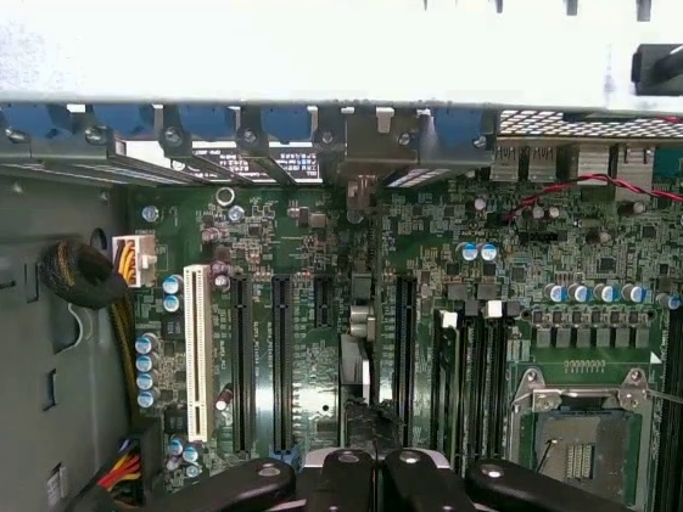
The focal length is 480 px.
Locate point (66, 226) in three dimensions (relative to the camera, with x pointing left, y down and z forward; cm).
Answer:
(11.1, -1.2, 19.4)

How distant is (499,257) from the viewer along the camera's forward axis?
0.790 ft

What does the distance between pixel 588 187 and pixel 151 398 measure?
23.2 centimetres

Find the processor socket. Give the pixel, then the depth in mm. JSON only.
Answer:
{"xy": [580, 442], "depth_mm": 247}

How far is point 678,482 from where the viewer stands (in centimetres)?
25.0

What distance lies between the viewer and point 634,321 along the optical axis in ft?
0.798

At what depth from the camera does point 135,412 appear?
24.2 centimetres

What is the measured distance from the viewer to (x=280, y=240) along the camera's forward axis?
0.238 meters

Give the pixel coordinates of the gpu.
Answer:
(356, 364)

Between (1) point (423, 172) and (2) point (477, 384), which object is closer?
(1) point (423, 172)

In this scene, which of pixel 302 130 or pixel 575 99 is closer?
pixel 575 99

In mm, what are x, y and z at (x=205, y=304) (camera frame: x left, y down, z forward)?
(66, 24, 231)

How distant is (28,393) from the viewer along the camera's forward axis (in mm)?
170

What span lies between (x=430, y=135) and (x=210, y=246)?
14.4 centimetres

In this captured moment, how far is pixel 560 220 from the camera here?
240 millimetres

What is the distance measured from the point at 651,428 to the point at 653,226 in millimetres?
108

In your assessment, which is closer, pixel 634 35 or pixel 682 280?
pixel 634 35

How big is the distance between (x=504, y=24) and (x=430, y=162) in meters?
0.046

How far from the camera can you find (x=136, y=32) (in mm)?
84
